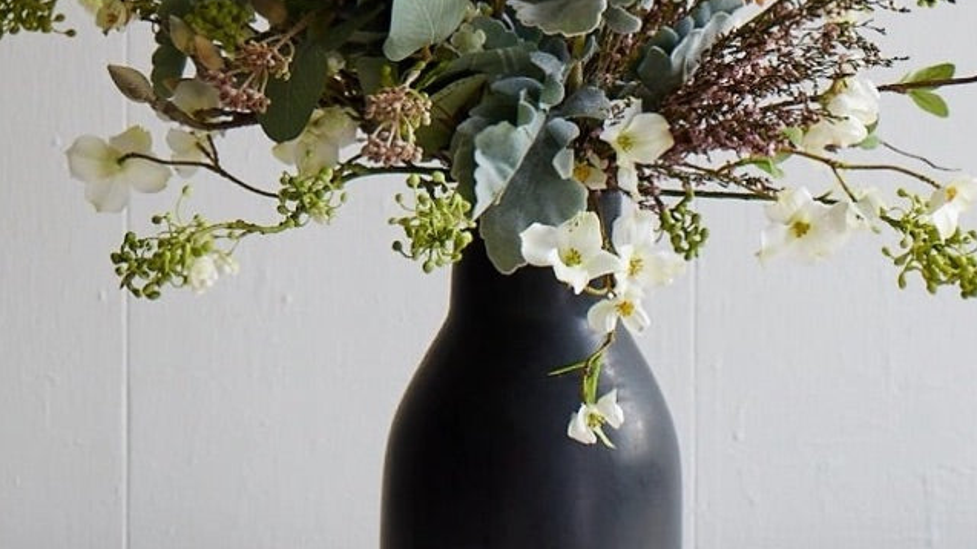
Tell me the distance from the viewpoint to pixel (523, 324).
1.5 meters
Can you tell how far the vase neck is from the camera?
1.5 meters
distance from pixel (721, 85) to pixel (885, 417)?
0.5 meters
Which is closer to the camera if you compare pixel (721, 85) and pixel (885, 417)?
pixel (721, 85)
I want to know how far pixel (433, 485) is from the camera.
1.5 meters
